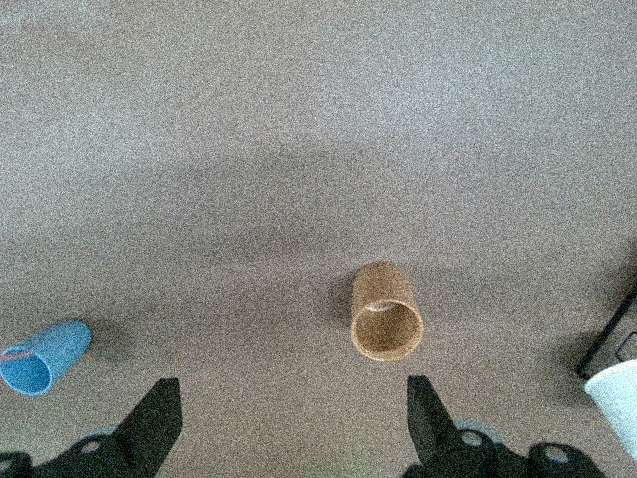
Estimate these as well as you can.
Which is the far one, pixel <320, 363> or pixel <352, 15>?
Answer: pixel <320, 363>
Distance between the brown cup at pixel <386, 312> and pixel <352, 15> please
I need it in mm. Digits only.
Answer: 380
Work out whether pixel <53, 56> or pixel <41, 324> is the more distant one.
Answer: pixel <41, 324>
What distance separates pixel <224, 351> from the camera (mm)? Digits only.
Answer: 612
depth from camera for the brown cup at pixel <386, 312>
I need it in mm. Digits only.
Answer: 536
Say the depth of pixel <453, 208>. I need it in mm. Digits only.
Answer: 511
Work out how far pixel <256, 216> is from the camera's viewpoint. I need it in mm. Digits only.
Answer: 542
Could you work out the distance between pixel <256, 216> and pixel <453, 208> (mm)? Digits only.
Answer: 268
